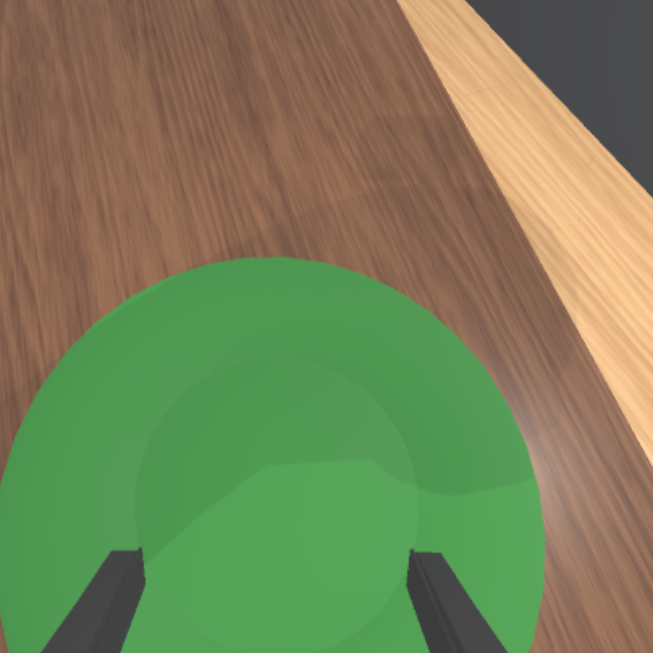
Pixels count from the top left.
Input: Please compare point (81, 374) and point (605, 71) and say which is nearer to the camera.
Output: point (81, 374)
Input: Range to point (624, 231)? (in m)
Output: 0.264 meters
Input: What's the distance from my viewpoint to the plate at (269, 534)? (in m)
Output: 0.155 meters
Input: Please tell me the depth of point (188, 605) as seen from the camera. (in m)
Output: 0.140 meters
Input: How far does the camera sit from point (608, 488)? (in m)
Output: 0.196 meters
